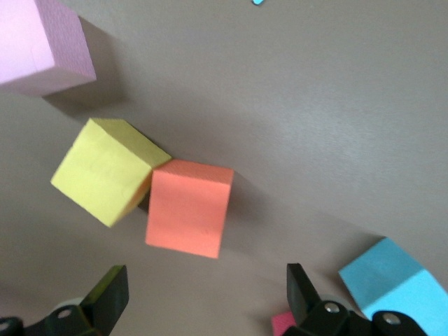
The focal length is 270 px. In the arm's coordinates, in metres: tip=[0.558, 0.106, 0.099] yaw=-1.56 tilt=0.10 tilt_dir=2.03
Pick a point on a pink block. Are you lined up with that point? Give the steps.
Pink block: at (45, 59)
Spot straight below the gripper: (216, 236)
Offset right in the image ~ -0.125 m
Offset up in the image ~ 0.135 m
Image right, in the arm's axes = (cos(yaw), sin(yaw)) = (cos(-1.56), sin(-1.56)) = (0.011, -1.000)
Image up, in the arm's axes = (-sin(yaw), cos(yaw)) = (1.000, 0.011)
Move = offset right * image right + offset up * image up = -0.125 * (0.011, -1.000) + 0.135 * (1.000, 0.011) = (0.134, 0.126) m
Target = tip + move = (0.558, 0.106) + (0.134, 0.126) = (0.692, 0.232) m
Length of the move = sqrt(0.134**2 + 0.126**2) = 0.184 m
Lined up (within 0.02 m)? 0.184 >= 0.02, so no
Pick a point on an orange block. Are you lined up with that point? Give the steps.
Orange block: at (190, 192)
Spot straight below the gripper: (216, 236)
Offset right in the image ~ -0.020 m
Offset up in the image ~ 0.035 m
Image right, in the arm's axes = (cos(yaw), sin(yaw)) = (cos(-1.56), sin(-1.56)) = (0.011, -1.000)
Image up, in the arm's axes = (-sin(yaw), cos(yaw)) = (1.000, 0.011)
Move = offset right * image right + offset up * image up = -0.020 * (0.011, -1.000) + 0.035 * (1.000, 0.011) = (0.035, 0.020) m
Target = tip + move = (0.558, 0.106) + (0.035, 0.020) = (0.593, 0.126) m
Length of the move = sqrt(0.035**2 + 0.020**2) = 0.040 m
Lined up (within 0.02 m)? 0.040 >= 0.02, so no
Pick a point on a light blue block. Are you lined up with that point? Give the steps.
Light blue block: at (385, 280)
Spot straight below the gripper: (216, 236)
Offset right in the image ~ 0.138 m
Offset up in the image ~ -0.044 m
Image right, in the arm's axes = (cos(yaw), sin(yaw)) = (cos(-1.56), sin(-1.56)) = (0.011, -1.000)
Image up, in the arm's axes = (-sin(yaw), cos(yaw)) = (1.000, 0.011)
Move = offset right * image right + offset up * image up = 0.138 * (0.011, -1.000) + (-0.044) * (1.000, 0.011) = (-0.042, -0.138) m
Target = tip + move = (0.558, 0.106) + (-0.042, -0.138) = (0.516, -0.032) m
Length of the move = sqrt((-0.042)**2 + (-0.138)**2) = 0.144 m
Lined up (within 0.02 m)? 0.144 >= 0.02, so no
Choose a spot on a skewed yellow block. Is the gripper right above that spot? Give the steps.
Skewed yellow block: at (105, 171)
Spot straight below the gripper: (216, 236)
Offset right in the image ~ -0.085 m
Offset up in the image ~ 0.051 m
Image right, in the arm's axes = (cos(yaw), sin(yaw)) = (cos(-1.56), sin(-1.56)) = (0.011, -1.000)
Image up, in the arm's axes = (-sin(yaw), cos(yaw)) = (1.000, 0.011)
Move = offset right * image right + offset up * image up = -0.085 * (0.011, -1.000) + 0.051 * (1.000, 0.011) = (0.050, 0.086) m
Target = tip + move = (0.558, 0.106) + (0.050, 0.086) = (0.608, 0.192) m
Length of the move = sqrt(0.050**2 + 0.086**2) = 0.099 m
Lined up (within 0.02 m)? 0.099 >= 0.02, so no
